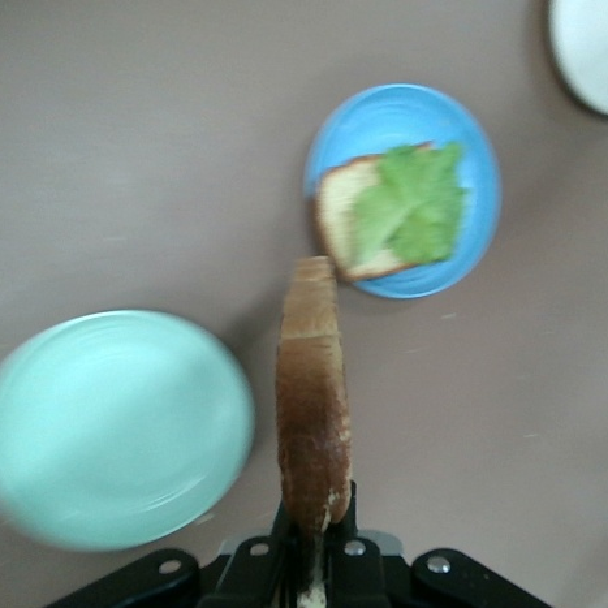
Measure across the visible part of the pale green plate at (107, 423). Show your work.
Physical size ≈ 20.5 cm
Edge pixels: (75, 318), (145, 543)
Size in pixels = √((145 - 75)² + (543 - 318)²) = 236 px
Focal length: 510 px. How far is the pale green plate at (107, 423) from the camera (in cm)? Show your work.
Depth = focal length · physical size / size in pixels = 510 · 20.5 / 236 = 44.3 cm
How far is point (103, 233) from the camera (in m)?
0.418
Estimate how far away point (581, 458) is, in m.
0.620
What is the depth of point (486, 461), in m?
0.574
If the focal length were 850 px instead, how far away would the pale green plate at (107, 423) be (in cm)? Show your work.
Depth = focal length · physical size / size in pixels = 850 · 20.5 / 236 = 73.8 cm
